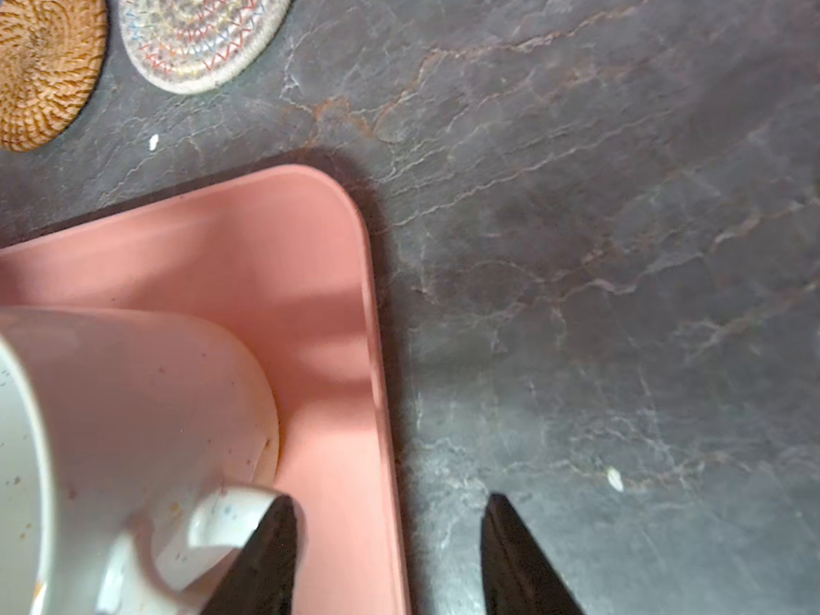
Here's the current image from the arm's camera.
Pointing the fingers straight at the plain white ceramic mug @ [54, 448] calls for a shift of 67 mm to the left and 10 mm up.
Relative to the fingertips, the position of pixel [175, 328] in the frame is higher.
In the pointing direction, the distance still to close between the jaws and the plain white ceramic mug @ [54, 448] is 10 mm.
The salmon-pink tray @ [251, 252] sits 128 mm from the gripper's fingertips.
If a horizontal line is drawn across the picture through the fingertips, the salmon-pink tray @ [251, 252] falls above it.
